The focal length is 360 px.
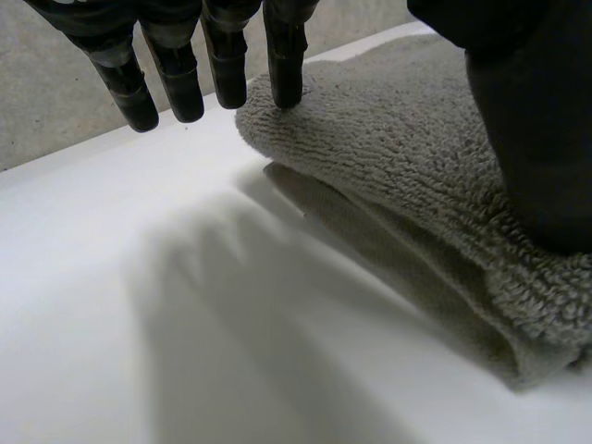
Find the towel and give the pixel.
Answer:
(398,139)

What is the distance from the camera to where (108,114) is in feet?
1.960

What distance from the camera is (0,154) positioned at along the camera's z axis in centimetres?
53.8

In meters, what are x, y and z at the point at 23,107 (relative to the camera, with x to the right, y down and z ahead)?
(-0.406, -0.174, 0.534)

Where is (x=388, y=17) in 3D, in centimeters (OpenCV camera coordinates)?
(21.6, -48.9, 84.6)

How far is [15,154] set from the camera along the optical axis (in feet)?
1.793

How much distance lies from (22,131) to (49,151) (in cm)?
4.2

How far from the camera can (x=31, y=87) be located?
53.1 centimetres

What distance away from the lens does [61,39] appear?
0.532 metres

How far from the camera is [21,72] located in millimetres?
520

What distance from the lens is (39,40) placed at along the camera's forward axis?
0.519 m

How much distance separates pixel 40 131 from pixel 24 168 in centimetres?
6.6

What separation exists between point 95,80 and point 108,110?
0.154 ft

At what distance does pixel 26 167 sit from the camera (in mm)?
532

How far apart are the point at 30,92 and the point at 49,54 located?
62 millimetres
